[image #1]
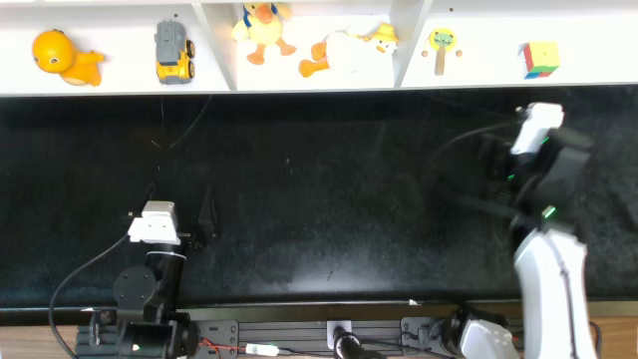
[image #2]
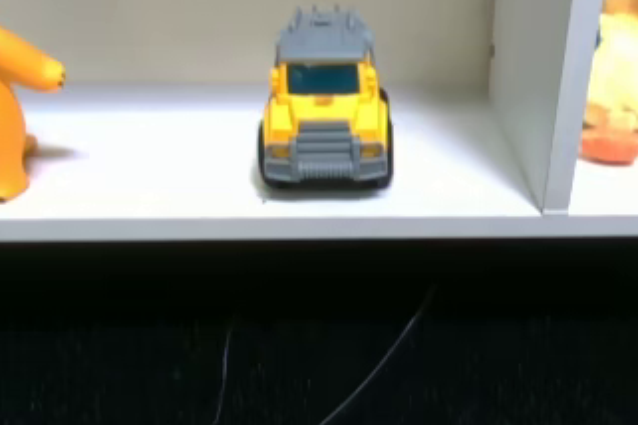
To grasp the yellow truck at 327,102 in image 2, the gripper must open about 0.052 metres.
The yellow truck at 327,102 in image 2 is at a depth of 0.280 metres.
